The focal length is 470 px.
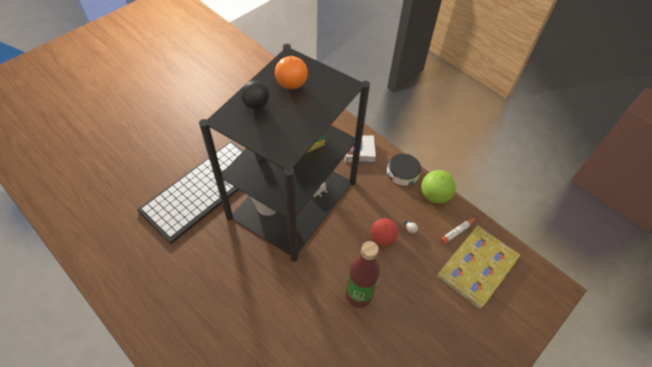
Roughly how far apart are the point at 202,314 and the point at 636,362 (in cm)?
164.2

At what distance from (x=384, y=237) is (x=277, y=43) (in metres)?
1.449

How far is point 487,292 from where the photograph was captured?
1056 mm

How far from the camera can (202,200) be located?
1166mm

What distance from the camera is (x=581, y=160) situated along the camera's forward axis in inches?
90.09

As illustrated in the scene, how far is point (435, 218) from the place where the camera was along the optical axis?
1177mm

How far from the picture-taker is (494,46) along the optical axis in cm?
237.0

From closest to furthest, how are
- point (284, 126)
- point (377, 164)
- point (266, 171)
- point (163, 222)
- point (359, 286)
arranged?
point (284, 126)
point (359, 286)
point (266, 171)
point (163, 222)
point (377, 164)

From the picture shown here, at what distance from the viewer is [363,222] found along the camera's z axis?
116.4cm

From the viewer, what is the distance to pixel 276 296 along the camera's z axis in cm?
105.1

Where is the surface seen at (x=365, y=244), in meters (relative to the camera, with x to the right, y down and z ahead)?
(0.073, 0.112, 0.872)

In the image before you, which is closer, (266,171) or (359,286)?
(359,286)

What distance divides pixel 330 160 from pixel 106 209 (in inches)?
22.61

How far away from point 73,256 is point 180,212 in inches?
10.02

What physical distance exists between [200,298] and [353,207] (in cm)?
42.3

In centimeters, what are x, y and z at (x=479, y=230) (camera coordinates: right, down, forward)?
(37.1, 11.4, 114.5)

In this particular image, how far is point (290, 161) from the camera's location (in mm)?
828

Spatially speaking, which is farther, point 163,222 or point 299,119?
point 163,222

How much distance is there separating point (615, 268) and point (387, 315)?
1427mm

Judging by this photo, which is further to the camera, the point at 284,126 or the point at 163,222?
the point at 163,222

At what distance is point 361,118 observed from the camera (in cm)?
101.3

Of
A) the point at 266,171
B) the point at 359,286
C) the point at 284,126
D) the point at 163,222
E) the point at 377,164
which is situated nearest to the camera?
the point at 284,126

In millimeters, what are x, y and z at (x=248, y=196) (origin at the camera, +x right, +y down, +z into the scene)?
(-195, 34, 1190)
